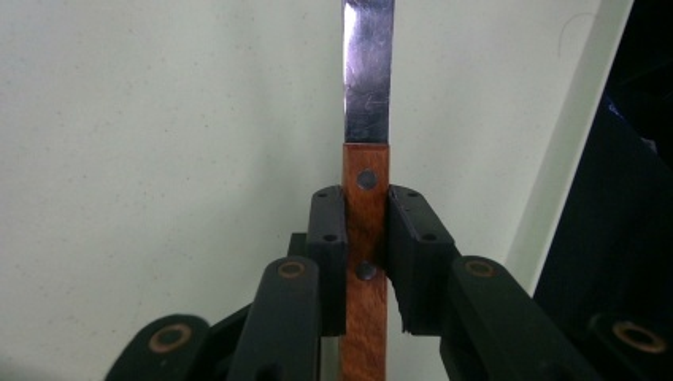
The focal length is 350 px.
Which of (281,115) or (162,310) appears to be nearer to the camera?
(162,310)

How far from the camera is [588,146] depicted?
20.3cm

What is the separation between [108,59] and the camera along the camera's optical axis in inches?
4.67

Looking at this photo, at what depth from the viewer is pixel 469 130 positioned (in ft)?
0.556

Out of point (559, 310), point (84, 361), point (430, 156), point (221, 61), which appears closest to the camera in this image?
point (84, 361)

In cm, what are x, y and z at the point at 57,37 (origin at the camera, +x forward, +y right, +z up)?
(11.4, -9.3, 5.1)

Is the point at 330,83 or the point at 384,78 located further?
the point at 330,83

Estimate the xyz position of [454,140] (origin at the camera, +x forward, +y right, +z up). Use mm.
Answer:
(166, 57, 24)

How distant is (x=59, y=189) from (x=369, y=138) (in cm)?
10.1

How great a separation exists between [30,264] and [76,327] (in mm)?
24

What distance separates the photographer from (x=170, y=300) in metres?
0.118

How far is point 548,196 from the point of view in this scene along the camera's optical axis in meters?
0.172

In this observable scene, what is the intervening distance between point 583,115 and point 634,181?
0.070 m

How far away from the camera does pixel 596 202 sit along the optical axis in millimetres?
198

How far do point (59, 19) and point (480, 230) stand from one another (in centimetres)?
18.6

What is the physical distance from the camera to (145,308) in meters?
0.115

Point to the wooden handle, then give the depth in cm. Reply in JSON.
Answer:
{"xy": [365, 237], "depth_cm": 9.5}

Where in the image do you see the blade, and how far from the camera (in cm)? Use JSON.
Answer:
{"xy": [369, 72], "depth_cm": 8.9}

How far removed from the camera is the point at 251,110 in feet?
0.440
